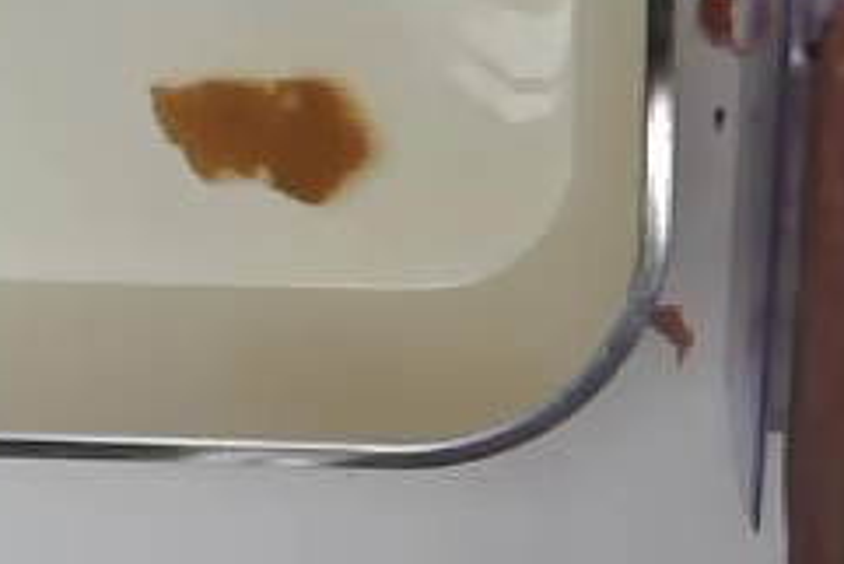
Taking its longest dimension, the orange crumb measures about 24 millimetres.
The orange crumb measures 12 millimetres across.
